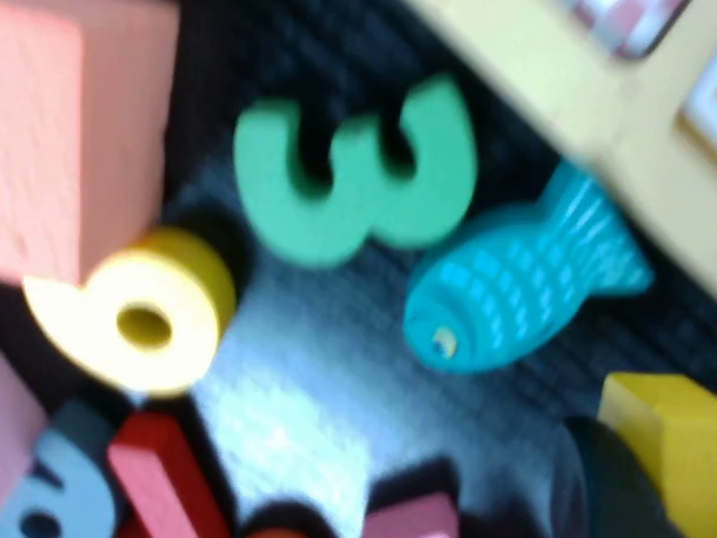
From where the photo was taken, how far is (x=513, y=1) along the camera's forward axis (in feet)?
0.31

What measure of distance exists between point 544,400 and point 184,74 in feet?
0.28

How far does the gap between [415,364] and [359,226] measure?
3.4 cm

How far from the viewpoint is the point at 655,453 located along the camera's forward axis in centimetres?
9.1

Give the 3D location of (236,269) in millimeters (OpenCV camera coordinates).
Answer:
(-22, 0, 125)

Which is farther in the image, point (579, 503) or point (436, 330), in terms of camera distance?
point (436, 330)

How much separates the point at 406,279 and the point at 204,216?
3.6 centimetres

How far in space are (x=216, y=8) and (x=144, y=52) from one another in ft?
0.05

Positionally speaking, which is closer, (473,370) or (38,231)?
(38,231)

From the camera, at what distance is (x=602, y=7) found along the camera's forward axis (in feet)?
0.32

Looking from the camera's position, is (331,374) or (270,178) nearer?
(270,178)

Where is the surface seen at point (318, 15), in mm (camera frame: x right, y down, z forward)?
(-6, -37, 105)

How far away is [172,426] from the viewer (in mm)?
137

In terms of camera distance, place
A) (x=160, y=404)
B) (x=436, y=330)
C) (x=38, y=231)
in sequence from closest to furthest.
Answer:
(x=38, y=231) < (x=436, y=330) < (x=160, y=404)

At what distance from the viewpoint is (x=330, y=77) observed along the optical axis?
10.9 centimetres

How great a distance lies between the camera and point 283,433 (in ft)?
0.46

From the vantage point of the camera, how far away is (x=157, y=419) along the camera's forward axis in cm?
13.7

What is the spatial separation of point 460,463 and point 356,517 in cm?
2.6

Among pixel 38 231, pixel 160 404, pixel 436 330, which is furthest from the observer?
pixel 160 404

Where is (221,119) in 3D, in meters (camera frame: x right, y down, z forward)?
(-0.022, -0.024, 0.114)

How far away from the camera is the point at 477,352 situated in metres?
0.12

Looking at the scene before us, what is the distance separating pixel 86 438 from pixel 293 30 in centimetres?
8.4

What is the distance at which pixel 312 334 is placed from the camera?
0.424 ft
